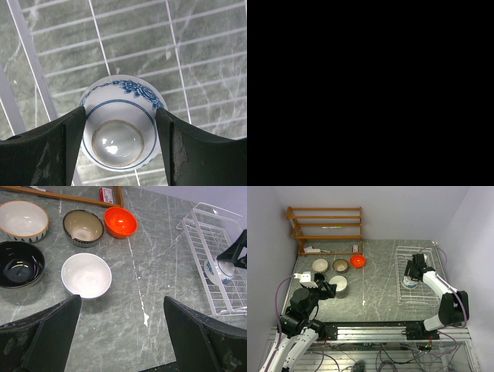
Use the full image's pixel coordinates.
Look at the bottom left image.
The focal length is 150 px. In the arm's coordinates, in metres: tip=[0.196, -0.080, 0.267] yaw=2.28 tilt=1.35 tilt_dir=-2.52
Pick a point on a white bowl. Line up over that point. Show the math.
White bowl: pixel (86, 275)
Where the gripper would land: (84, 331)
Error right in the picture: about -0.014 m
Error up in the picture: about 0.142 m
Picture right, in the arm's axes = (cos(yaw), sin(yaw)) = (cos(2.28), sin(2.28)) = (-0.651, 0.759)
Picture up, in the arm's axes = (-sin(yaw), cos(yaw)) = (-0.759, -0.651)
Move = error right * picture right + error up * picture up = -0.014 * (-0.651, 0.759) + 0.142 * (-0.759, -0.651) = (-0.099, -0.103) m
Target = tip + move = (0.196, -0.080) + (-0.099, -0.103) = (0.097, -0.183) m
Distance to move = sqrt((-0.099)^2 + (-0.103)^2) = 0.143 m
Lined up before moving (within 0.02 m)? 0.143 >= 0.02, so no
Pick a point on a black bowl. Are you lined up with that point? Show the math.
Black bowl: pixel (17, 267)
Where the gripper would land: (84, 331)
Error right in the picture: about -0.172 m
Error up in the picture: about 0.129 m
Picture right, in the arm's axes = (cos(yaw), sin(yaw)) = (cos(2.28), sin(2.28)) = (-0.651, 0.759)
Picture up, in the arm's axes = (-sin(yaw), cos(yaw)) = (-0.759, -0.651)
Move = error right * picture right + error up * picture up = -0.172 * (-0.651, 0.759) + 0.129 * (-0.759, -0.651) = (0.014, -0.215) m
Target = tip + move = (0.196, -0.080) + (0.014, -0.215) = (0.210, -0.295) m
Distance to move = sqrt(0.014^2 + (-0.215)^2) = 0.215 m
Lined up (within 0.02 m)? 0.215 >= 0.02, so no
